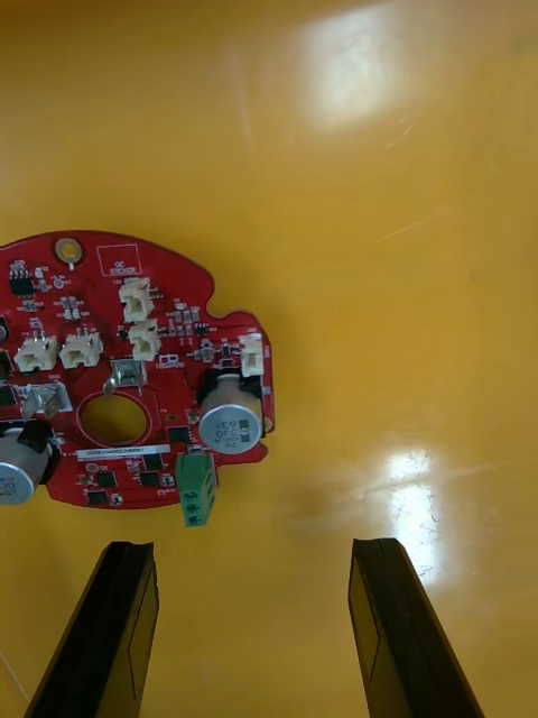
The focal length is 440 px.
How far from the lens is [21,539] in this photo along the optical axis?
0.149m

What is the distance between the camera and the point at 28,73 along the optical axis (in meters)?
0.102

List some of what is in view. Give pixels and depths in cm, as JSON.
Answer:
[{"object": "round red circuit board", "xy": [129, 381], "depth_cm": 11.7}]

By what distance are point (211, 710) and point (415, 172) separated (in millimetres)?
220

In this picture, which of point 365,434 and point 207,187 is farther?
point 365,434

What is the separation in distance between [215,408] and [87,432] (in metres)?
0.045

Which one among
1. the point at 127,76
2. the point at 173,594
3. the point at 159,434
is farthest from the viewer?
the point at 173,594

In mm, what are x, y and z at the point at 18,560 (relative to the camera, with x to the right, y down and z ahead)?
(-84, 74, 152)

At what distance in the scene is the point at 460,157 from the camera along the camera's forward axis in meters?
0.112

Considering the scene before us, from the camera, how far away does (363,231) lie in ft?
0.384

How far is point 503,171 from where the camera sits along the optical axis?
113 mm

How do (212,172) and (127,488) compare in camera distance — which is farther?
(127,488)

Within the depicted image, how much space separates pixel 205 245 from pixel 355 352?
5.3cm

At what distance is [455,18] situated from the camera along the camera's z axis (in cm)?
10.1

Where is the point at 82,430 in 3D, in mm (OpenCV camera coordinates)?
(-50, 23, 125)

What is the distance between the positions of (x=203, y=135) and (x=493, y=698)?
0.247 m

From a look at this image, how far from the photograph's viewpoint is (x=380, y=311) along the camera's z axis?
0.125m

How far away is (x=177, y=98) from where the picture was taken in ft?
0.343
